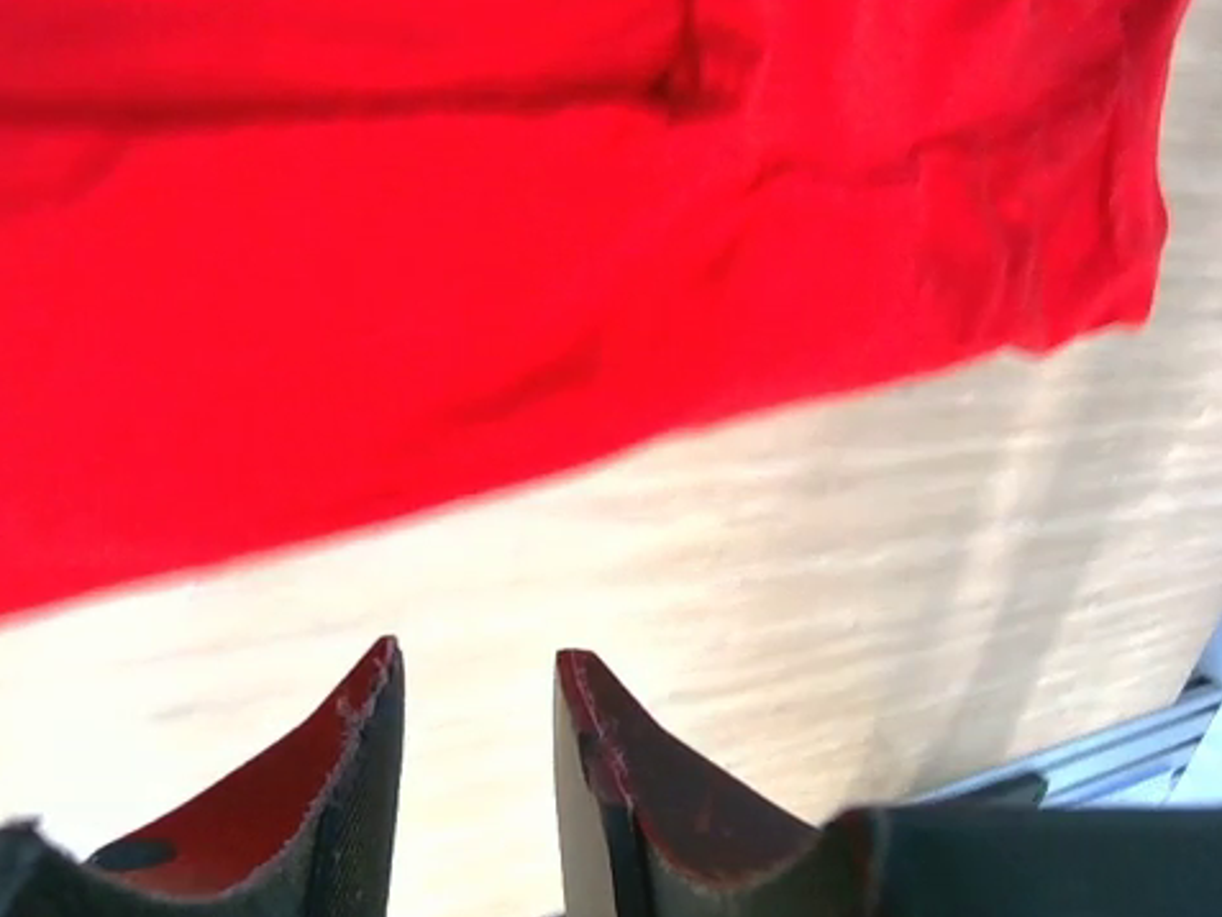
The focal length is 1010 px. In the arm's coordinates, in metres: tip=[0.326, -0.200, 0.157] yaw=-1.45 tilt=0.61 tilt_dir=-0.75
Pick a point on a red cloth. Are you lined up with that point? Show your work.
Red cloth: pixel (126, 252)
Spot straight below the gripper: (225, 378)
Gap right in the picture ≈ -0.019 m
Gap up in the picture ≈ 0.034 m
Picture right, in the arm's axes = (cos(yaw), sin(yaw)) = (cos(-1.45), sin(-1.45)) = (0.121, -0.993)
Picture up, in the arm's axes = (-sin(yaw), cos(yaw)) = (0.993, 0.121)
Move = gap right * picture right + gap up * picture up = -0.019 * (0.121, -0.993) + 0.034 * (0.993, 0.121) = (0.031, 0.023) m
Goal = tip + move = (0.326, -0.200) + (0.031, 0.023) = (0.357, -0.177) m
Length of the move = sqrt(0.031^2 + 0.023^2) = 0.039 m
Lined up (within 0.02 m)? 0.039 >= 0.02, so no
